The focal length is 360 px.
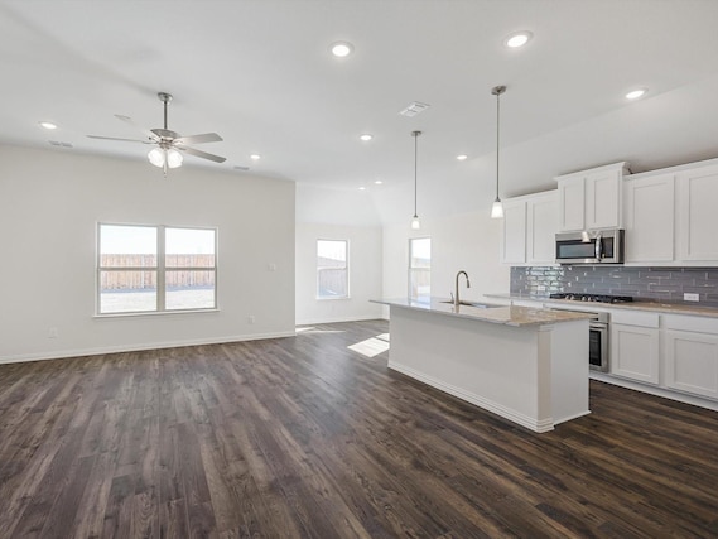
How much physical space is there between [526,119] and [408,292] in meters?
5.24

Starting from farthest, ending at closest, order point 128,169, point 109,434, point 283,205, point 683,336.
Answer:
1. point 283,205
2. point 128,169
3. point 683,336
4. point 109,434

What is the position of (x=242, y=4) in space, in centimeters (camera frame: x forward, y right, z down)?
(219, -72, -163)

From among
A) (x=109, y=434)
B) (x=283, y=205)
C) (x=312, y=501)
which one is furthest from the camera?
(x=283, y=205)

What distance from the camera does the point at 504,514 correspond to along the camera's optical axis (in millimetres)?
2034

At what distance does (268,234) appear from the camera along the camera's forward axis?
6.68 m

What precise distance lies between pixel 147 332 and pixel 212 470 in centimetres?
415

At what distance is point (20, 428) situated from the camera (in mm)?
2960

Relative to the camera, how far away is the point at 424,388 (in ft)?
13.6

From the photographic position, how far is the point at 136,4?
85.2 inches

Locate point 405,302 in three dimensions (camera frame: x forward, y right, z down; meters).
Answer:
(4.40, 0.56, 0.40)

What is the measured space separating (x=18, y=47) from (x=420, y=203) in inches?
252

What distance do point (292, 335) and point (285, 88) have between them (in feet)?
15.4

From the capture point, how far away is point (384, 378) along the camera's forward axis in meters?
4.48

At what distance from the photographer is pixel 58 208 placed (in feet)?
16.8

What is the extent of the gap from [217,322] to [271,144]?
329cm

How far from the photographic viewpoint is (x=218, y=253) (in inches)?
246

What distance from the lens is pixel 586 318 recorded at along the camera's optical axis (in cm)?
336

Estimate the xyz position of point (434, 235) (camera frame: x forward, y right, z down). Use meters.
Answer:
(7.95, 1.64, -0.75)

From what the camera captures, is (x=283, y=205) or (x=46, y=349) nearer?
(x=46, y=349)

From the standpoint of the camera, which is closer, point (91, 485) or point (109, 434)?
point (91, 485)

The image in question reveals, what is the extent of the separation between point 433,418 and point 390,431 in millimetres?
492

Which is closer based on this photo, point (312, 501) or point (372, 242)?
point (312, 501)
